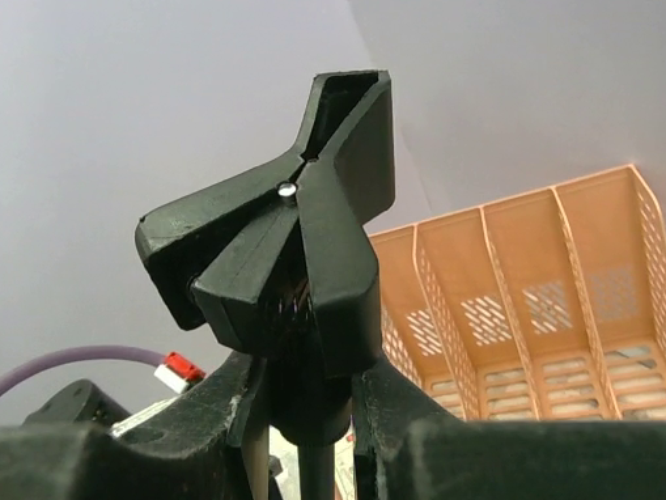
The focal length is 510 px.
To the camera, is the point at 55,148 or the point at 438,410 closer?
the point at 438,410

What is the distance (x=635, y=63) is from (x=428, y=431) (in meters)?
0.561

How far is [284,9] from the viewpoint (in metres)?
0.739

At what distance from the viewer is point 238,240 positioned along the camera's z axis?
107 mm

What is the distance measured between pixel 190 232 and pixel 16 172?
63.9 cm

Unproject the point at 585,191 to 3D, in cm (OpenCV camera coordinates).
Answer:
(28.1, -6.4, 56.5)

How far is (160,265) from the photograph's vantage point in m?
0.105

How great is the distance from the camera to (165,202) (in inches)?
28.55

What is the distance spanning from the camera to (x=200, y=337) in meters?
0.800

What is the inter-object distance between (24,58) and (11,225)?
20.1 cm

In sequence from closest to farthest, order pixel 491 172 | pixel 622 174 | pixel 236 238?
pixel 236 238
pixel 622 174
pixel 491 172

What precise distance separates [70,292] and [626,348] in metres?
0.754

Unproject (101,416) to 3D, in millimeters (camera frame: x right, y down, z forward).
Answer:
(-133, 96, 293)

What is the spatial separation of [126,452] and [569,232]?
580mm

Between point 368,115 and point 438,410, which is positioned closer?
point 438,410

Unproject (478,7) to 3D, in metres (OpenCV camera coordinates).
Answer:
(0.169, -0.282, 0.599)

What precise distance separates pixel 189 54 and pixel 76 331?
1.341ft

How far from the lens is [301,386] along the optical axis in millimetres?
109

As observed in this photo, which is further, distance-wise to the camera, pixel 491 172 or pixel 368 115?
pixel 491 172

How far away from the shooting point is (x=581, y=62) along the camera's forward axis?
528 millimetres

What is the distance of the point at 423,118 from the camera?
81.5cm

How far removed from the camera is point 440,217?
24.27 inches

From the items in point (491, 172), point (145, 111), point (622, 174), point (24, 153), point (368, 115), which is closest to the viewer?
point (368, 115)
